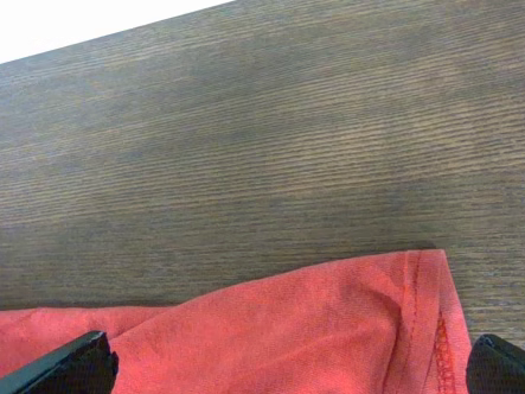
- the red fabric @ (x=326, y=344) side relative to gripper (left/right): Right.
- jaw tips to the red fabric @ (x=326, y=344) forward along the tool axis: 5cm.
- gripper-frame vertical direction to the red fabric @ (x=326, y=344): Down.
